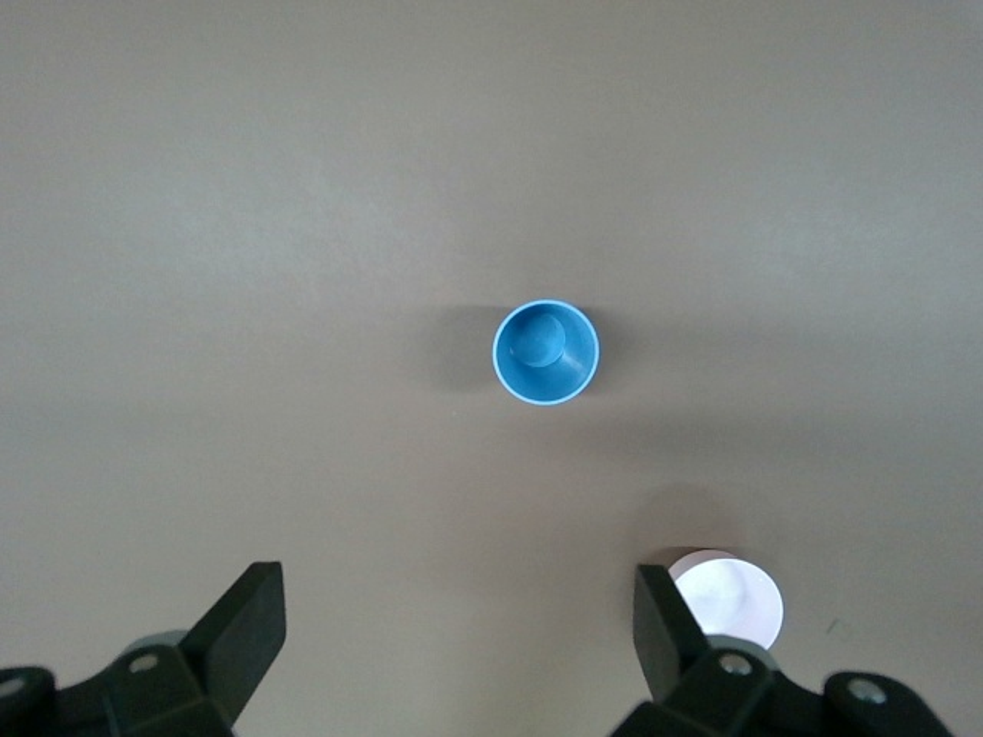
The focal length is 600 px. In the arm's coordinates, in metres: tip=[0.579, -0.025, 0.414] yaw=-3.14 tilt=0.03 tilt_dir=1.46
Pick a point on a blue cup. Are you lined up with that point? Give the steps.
Blue cup: at (547, 346)
Spot straight below the gripper: (487, 386)
Gap right in the image ≈ 0.057 m
Gap up in the image ≈ 0.040 m
Image right, in the arm's axes = (cos(yaw), sin(yaw)) = (cos(-3.14), sin(-3.14)) = (-1.000, -0.002)
Image up, in the arm's axes = (-sin(yaw), cos(yaw)) = (0.002, -1.000)
Move = gap right * image right + gap up * image up = 0.057 * (-1.000, -0.002) + 0.040 * (0.002, -1.000) = (-0.057, -0.040) m
Goal = tip + move = (0.579, -0.025) + (-0.057, -0.040) = (0.522, -0.065) m
Length of the move = sqrt((-0.057)^2 + (-0.040)^2) = 0.070 m
Lined up (within 0.02 m)? 0.070 >= 0.02, so no
